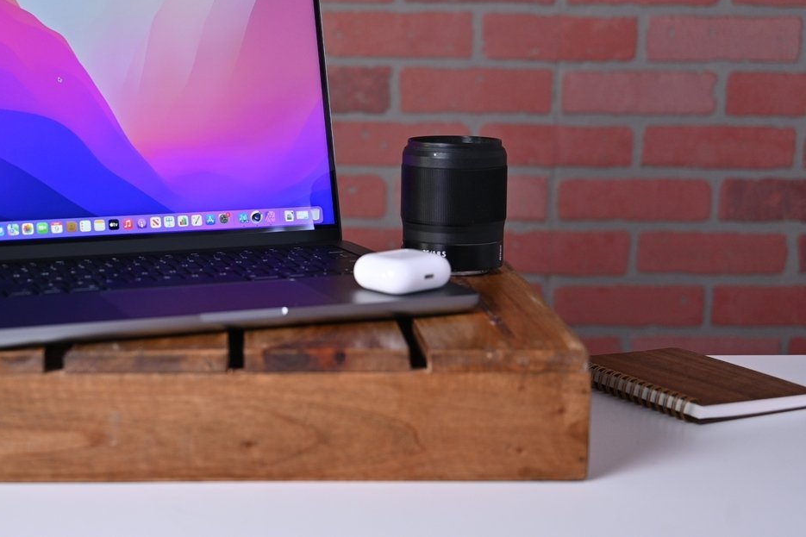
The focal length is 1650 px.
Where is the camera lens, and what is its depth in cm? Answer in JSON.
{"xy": [455, 200], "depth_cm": 107.7}
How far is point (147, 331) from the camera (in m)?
0.932
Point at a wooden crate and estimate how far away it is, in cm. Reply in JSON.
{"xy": [252, 402], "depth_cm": 91.2}
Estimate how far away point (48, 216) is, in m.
1.119
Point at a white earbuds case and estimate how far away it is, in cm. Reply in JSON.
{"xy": [401, 271], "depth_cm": 98.2}
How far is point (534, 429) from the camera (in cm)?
91.6
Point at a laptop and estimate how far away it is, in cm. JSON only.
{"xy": [125, 150], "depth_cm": 114.0}
